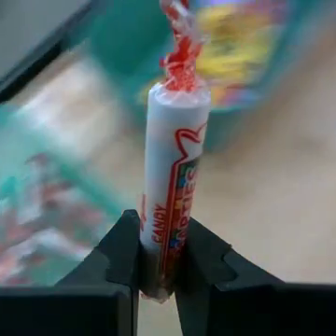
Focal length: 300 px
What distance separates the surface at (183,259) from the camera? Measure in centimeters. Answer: 8.2
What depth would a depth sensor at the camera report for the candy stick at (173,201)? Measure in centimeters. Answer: 7.0
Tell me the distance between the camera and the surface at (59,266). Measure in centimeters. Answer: 23.1
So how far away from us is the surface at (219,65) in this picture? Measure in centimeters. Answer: 28.0
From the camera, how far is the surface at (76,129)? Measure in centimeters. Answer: 29.8
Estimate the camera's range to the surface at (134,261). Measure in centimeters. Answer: 6.9
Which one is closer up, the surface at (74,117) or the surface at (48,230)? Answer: surface at (48,230)
